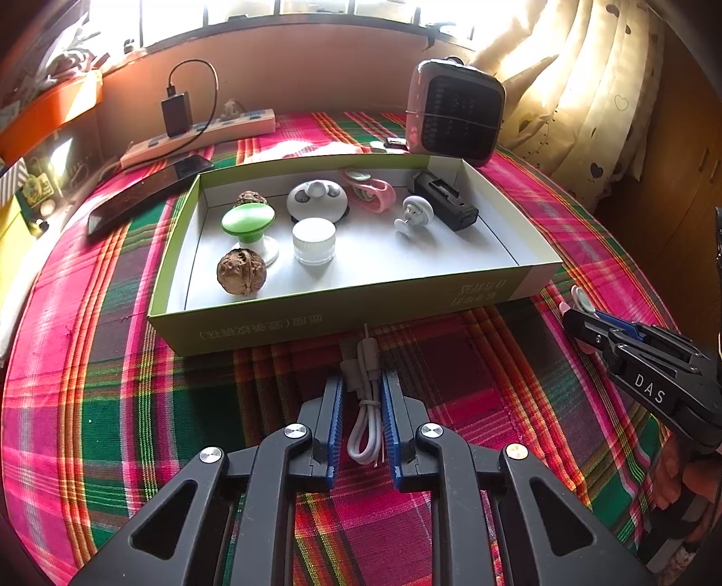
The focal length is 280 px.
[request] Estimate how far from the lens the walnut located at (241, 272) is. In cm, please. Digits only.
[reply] 13.4
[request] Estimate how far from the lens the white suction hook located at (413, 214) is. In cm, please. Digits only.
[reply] 19.3
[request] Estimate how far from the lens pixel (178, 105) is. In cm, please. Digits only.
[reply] 25.7
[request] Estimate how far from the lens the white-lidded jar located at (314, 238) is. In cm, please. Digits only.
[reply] 15.9
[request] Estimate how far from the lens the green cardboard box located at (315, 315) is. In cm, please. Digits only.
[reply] 12.4
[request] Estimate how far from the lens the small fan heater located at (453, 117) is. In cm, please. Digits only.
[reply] 24.8
